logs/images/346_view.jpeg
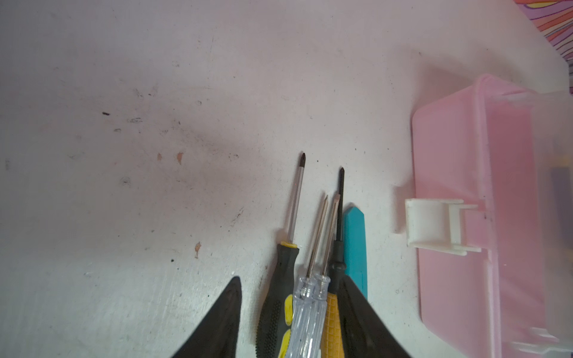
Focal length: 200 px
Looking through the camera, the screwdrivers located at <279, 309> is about six inches away.
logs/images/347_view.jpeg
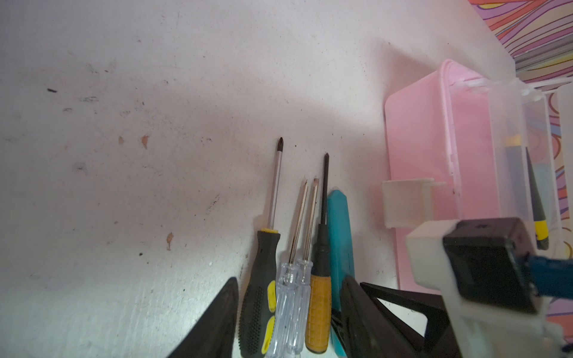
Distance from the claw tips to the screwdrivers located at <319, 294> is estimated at four inches.
